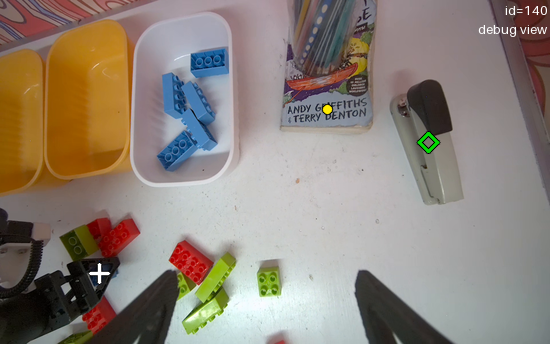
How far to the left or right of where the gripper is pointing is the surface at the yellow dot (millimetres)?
Right: 97 mm.
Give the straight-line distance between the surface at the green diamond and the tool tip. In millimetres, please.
~267 mm.
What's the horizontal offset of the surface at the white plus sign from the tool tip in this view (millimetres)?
Left: 256 mm.
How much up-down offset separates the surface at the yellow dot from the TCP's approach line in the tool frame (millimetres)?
Up: 35 mm.
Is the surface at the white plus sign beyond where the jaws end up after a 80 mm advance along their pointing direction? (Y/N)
Y.
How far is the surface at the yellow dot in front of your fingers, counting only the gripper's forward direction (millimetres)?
~230 mm.
